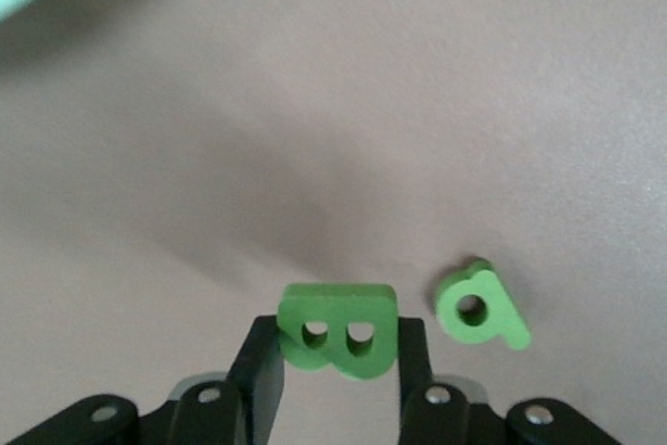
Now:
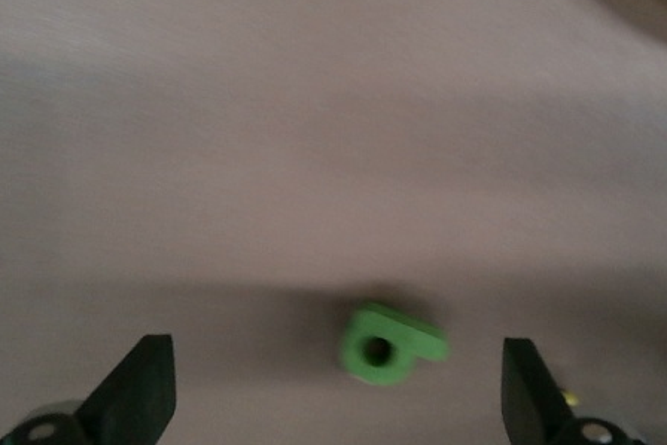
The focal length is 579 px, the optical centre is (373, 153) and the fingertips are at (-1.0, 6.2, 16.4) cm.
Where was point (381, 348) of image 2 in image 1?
[472, 308]
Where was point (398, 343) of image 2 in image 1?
[497, 311]
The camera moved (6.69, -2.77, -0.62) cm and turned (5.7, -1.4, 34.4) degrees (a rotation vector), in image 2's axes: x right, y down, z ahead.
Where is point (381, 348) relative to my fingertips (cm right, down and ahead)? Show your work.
Same point in image 1: (472, 308)
Lens distortion: small
With the camera's turn undone = (472, 308) rotated by (-5.7, 1.4, -34.4) degrees = (578, 278)
Disparity in x = 578 - 381 = 197 px
Pixels from centre = 578 - 373 = 205 px
Depth = (focal length * move right - pixels from centre * move ahead) / disparity = (579 * 6.69 - 205 * (-0.62)) / 197 = (3873.51 - (-127.1)) / 197 = 4000.61 / 197 = 20.3 cm
Right of the camera = (x - centre x) * depth / focal length = (381 - 373) * 20.3 / 579 = 0.3 cm
Down from the camera = (y - centre y) * depth / focal length = (348 - 153) * 20.3 / 579 = 6.8 cm
From the fingertips = (right, down, depth) - fingertips = (0.3, 6.8, 20.3) - (-1.0, 6.2, 16.4) = (1.3, 0.6, 3.9) cm
Between the fingers? no
